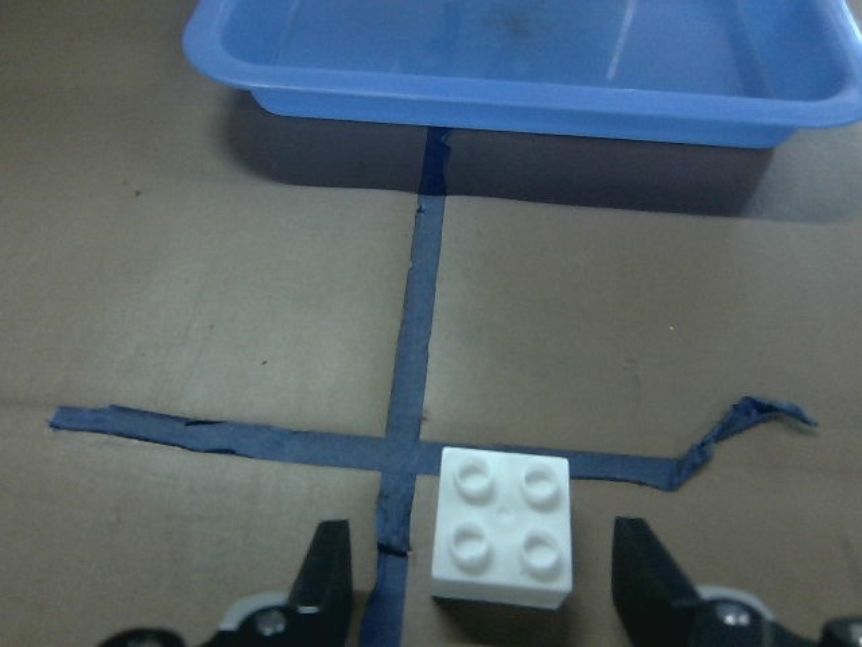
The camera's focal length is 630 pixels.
What's the white block's width? Reply in plain English.
Answer:
The breadth of the white block is about 3.1 centimeters.
